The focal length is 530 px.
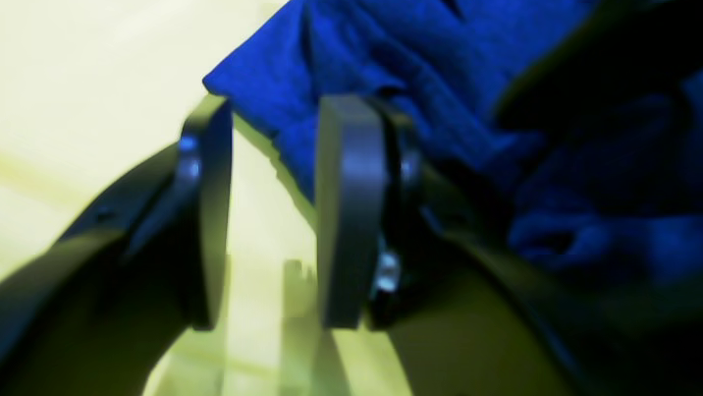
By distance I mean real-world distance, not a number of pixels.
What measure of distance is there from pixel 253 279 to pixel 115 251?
0.404 feet

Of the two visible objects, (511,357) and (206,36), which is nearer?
(511,357)

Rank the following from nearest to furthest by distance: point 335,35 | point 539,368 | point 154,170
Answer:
1. point 539,368
2. point 154,170
3. point 335,35

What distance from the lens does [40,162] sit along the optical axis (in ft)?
0.629

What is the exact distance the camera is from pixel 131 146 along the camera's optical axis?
0.198 metres

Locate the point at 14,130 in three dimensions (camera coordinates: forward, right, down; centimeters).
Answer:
(19.3, -13.0, -2.6)

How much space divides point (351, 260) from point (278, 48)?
116 millimetres

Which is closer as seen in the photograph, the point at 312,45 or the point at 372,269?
the point at 372,269

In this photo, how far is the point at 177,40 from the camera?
0.684 feet

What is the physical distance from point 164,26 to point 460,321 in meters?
0.181

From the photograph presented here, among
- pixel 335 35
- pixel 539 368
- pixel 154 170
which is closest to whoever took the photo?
pixel 539 368

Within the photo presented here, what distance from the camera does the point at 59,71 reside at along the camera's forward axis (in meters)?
0.199

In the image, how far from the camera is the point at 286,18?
0.628 ft

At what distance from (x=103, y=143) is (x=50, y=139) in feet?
0.067

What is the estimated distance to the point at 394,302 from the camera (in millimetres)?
99

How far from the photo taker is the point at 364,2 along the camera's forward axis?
181 millimetres

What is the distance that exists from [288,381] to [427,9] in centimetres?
13.8

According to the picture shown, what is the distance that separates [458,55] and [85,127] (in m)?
0.141

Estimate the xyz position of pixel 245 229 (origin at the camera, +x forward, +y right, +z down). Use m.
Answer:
(0.198, -0.040, 0.012)

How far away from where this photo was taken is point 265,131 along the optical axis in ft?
0.611

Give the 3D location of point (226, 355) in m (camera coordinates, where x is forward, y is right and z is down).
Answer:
(0.190, -0.045, 0.056)

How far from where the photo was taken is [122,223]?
0.080m

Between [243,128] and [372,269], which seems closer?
[372,269]
